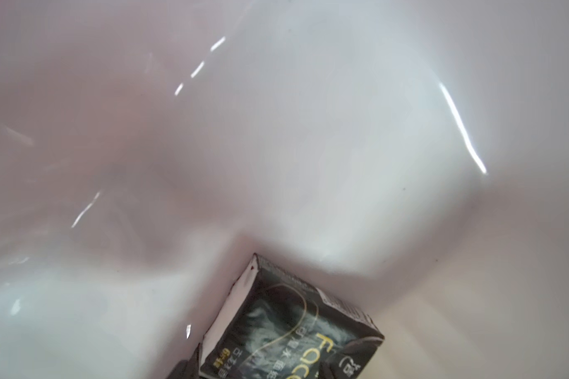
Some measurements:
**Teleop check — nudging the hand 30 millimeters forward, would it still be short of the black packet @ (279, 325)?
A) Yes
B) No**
B

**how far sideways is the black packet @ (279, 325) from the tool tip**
right: 7 millimeters

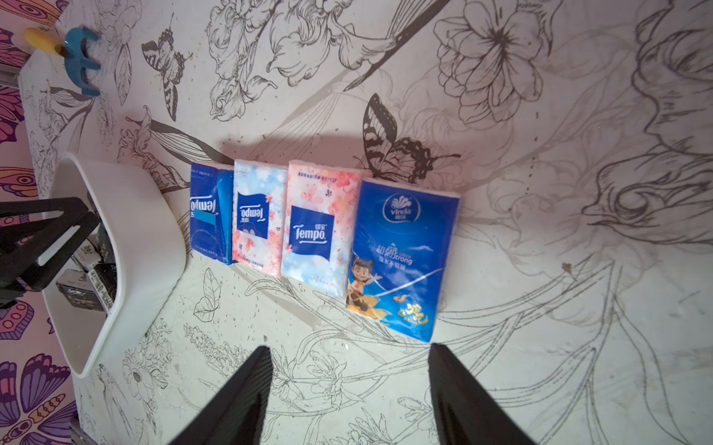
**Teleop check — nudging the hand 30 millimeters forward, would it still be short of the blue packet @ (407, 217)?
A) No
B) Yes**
B

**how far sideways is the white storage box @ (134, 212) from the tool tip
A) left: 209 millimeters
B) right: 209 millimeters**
A

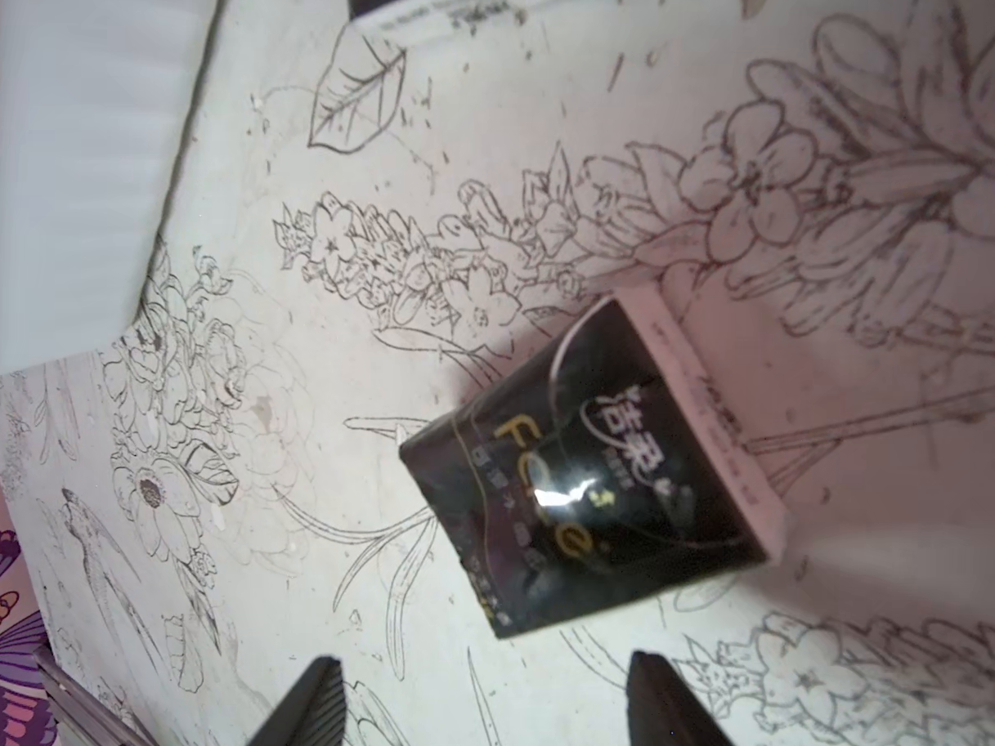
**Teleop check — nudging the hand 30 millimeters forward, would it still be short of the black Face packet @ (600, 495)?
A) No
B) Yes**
A

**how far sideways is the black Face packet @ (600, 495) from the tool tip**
right: 19 millimeters

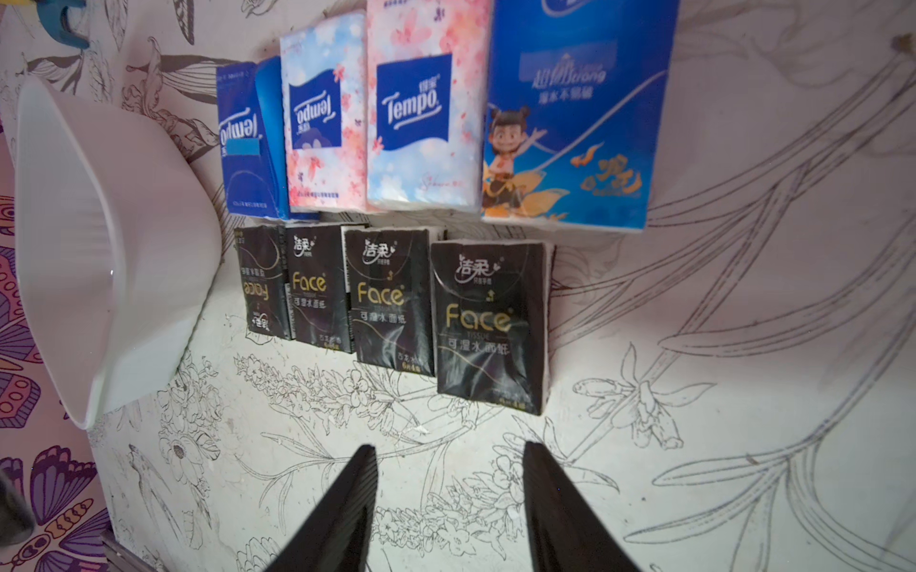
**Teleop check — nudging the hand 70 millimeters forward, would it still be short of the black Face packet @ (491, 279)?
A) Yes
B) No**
B

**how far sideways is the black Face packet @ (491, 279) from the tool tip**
right: 15 millimeters

